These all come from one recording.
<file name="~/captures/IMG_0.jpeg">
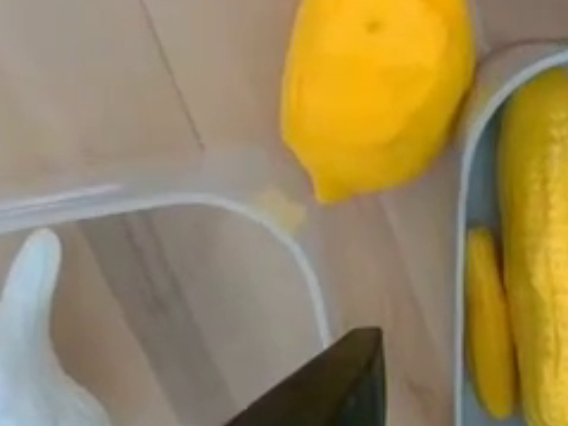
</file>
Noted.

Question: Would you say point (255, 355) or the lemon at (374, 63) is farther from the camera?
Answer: point (255, 355)

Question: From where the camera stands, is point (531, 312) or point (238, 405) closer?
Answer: point (531, 312)

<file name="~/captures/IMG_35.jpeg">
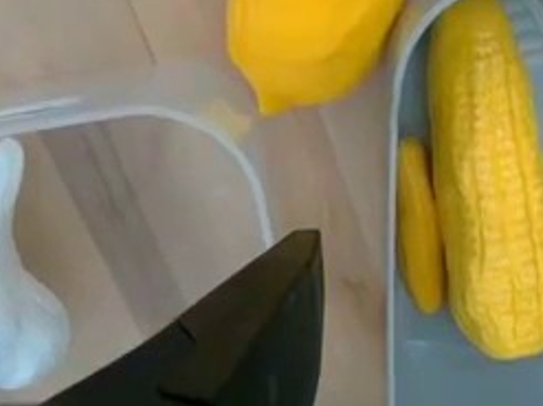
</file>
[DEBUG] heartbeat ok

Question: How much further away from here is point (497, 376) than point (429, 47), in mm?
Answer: 56

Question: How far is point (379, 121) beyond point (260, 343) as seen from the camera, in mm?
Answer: 160

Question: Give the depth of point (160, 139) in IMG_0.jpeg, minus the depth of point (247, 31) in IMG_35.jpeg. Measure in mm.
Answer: 49

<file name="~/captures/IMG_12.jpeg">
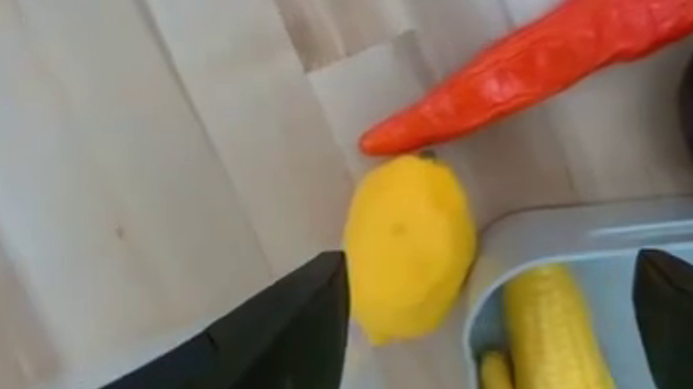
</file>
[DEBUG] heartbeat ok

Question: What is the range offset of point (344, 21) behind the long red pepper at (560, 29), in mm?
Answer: 36

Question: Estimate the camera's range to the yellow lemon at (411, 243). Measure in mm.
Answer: 199

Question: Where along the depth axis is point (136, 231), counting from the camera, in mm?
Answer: 256

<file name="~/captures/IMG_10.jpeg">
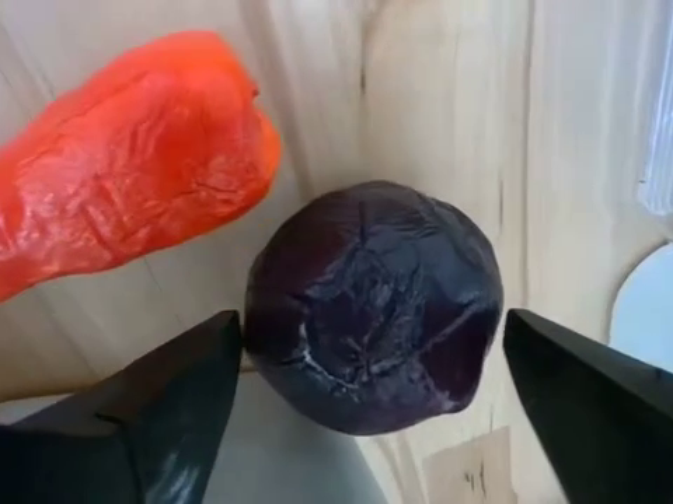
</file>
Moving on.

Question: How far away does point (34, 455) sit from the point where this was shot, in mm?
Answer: 42

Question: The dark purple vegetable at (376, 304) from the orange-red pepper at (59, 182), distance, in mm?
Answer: 64

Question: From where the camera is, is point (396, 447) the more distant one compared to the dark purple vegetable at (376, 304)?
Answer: yes

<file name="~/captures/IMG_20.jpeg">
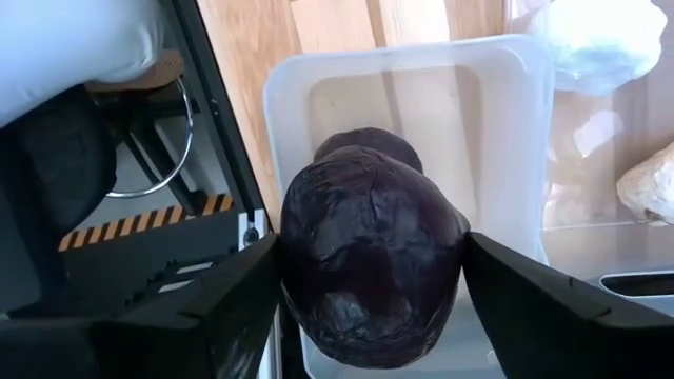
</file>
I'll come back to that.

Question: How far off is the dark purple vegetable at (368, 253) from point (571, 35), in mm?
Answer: 144

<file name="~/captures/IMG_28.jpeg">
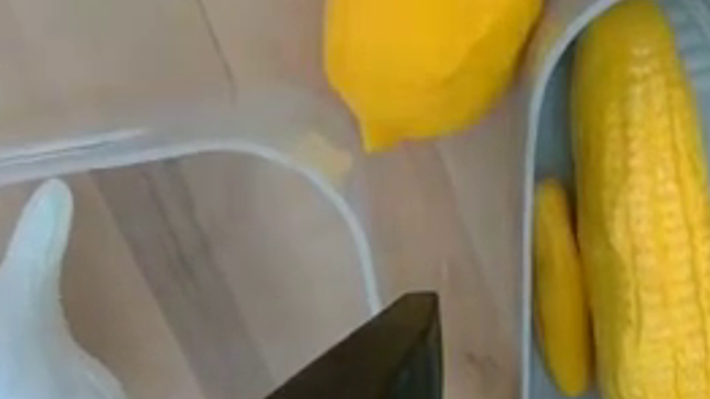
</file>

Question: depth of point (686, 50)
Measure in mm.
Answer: 216

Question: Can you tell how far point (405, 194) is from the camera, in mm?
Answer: 238

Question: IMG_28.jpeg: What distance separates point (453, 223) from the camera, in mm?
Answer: 240

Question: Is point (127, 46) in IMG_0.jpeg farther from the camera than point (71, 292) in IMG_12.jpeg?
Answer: no

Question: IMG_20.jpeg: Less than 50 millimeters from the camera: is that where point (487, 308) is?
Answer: no

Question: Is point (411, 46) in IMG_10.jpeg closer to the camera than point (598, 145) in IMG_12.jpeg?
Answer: yes

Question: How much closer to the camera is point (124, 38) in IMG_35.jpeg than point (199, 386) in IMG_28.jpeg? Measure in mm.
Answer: 37

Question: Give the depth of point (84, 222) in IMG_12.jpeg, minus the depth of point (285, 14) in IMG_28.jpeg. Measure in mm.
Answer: 34

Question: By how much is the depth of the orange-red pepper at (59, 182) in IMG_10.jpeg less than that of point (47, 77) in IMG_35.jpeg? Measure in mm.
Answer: 150

